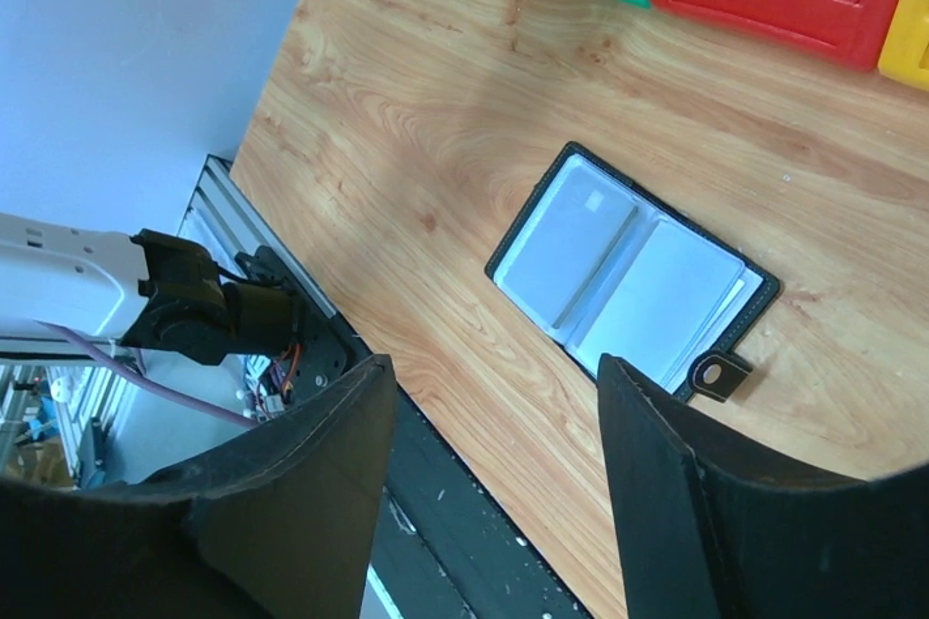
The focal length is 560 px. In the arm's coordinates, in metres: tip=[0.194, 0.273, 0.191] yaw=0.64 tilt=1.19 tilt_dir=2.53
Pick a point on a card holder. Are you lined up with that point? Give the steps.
Card holder: at (633, 286)
Spot straight below the gripper: (704, 390)
Offset right in the image ≈ -0.031 m
Offset up in the image ≈ 0.058 m
Image right, in the arm's axes = (cos(yaw), sin(yaw)) = (cos(0.64), sin(0.64)) = (0.802, 0.597)
Image up, in the arm's axes = (-sin(yaw), cos(yaw)) = (-0.597, 0.802)
Move = offset right · image right + offset up · image up = -0.031 · (0.802, 0.597) + 0.058 · (-0.597, 0.802) = (-0.059, 0.028) m
New position = tip + move = (0.194, 0.273) + (-0.059, 0.028) = (0.135, 0.301) m
Length of the move = √((-0.059)² + 0.028²) = 0.065 m
Lined up (within 0.02 m)? 0.065 ≥ 0.02, so no
